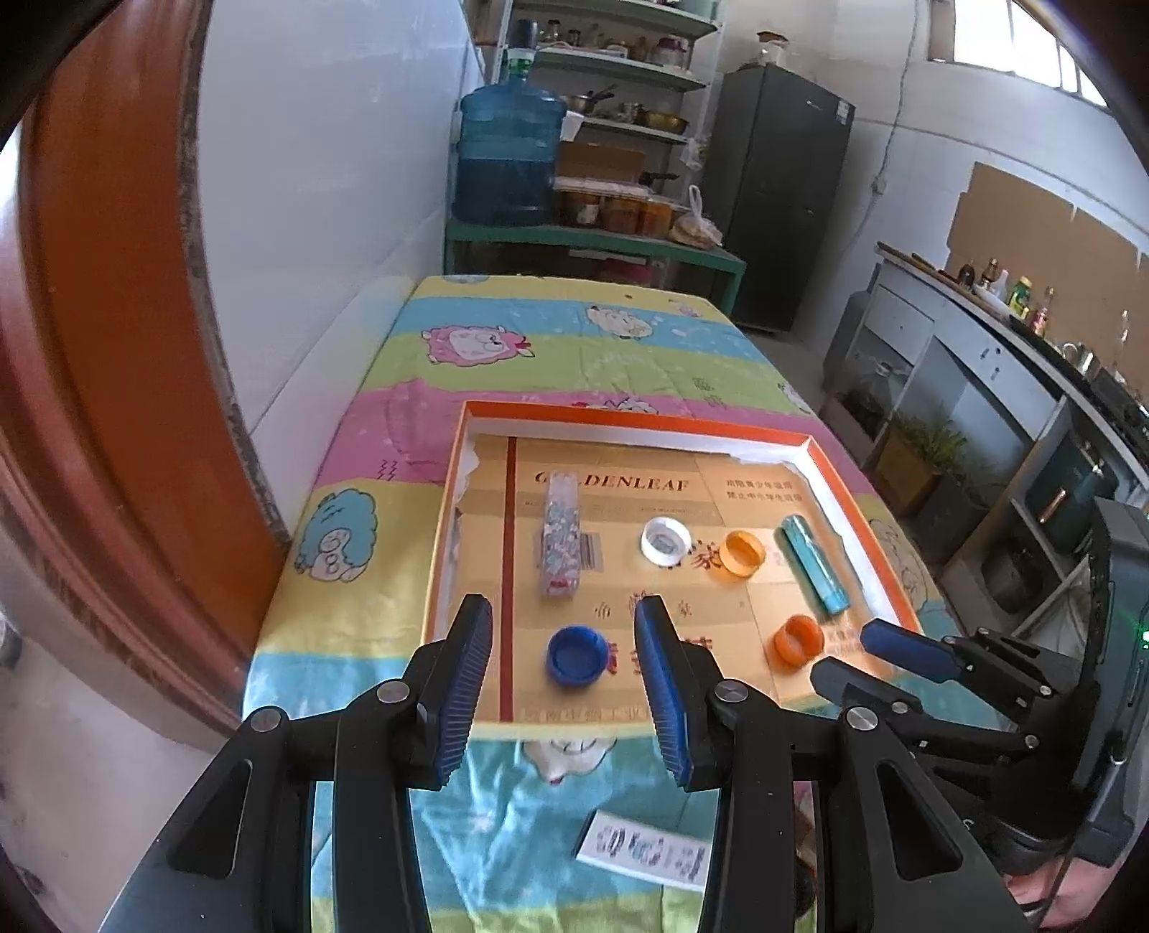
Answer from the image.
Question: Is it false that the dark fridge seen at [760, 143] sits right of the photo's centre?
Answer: No.

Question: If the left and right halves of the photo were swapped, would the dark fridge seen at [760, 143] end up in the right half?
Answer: No.

